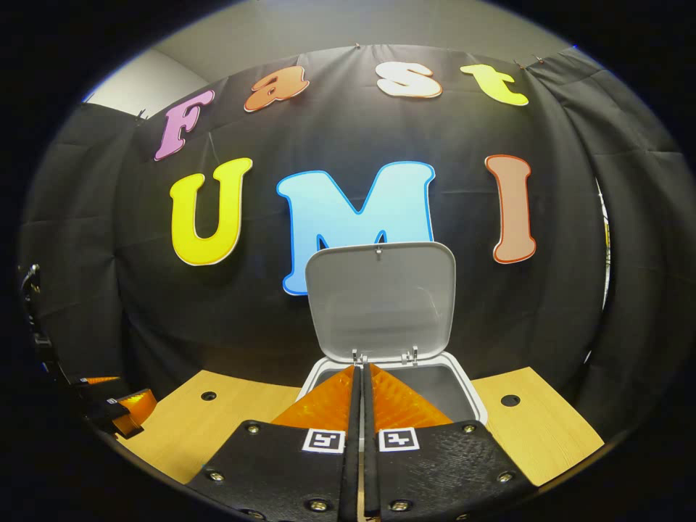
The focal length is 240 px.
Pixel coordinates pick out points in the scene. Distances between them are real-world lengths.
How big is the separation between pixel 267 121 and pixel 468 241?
0.631 meters

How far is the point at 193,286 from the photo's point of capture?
1.818ft

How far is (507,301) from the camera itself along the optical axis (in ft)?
1.509

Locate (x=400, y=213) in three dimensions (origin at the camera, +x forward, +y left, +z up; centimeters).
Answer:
(44.8, -10.4, 10.8)

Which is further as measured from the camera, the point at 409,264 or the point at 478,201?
the point at 478,201

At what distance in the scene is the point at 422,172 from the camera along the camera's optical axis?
0.442 m

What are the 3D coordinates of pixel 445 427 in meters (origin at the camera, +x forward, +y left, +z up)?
(0.058, -0.035, -0.069)

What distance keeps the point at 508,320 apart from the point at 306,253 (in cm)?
52.6

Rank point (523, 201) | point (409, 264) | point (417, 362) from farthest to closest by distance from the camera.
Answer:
point (523, 201)
point (417, 362)
point (409, 264)

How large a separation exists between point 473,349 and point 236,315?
0.624 m

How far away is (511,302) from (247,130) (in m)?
0.881

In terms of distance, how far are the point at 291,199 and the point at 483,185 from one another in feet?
1.412

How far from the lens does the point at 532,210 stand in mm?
420

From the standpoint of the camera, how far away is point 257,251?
20.28 inches

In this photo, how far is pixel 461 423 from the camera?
0.191 feet

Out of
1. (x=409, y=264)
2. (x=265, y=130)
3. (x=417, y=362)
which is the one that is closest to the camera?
(x=409, y=264)

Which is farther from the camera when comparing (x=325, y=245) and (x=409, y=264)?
(x=325, y=245)

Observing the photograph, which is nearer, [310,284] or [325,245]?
[310,284]

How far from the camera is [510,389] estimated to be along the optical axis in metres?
0.410

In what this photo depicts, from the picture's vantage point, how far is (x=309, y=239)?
47.6cm

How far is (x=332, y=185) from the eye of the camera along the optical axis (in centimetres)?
46.6

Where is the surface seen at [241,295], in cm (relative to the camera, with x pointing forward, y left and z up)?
(53.6, 26.9, -9.6)

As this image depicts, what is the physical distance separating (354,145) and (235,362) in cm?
75.6
